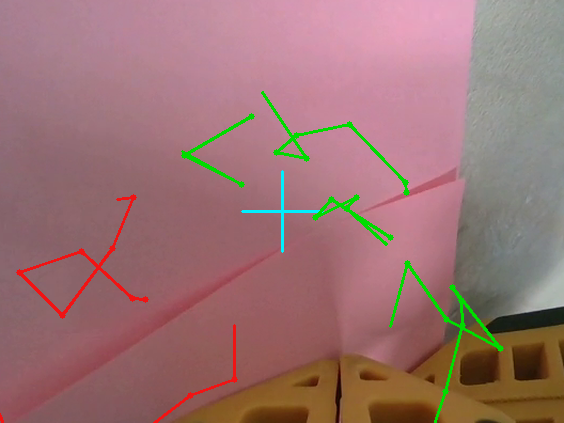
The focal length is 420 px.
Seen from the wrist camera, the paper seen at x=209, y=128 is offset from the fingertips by 0.017 metres left.
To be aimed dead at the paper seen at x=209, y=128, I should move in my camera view up.
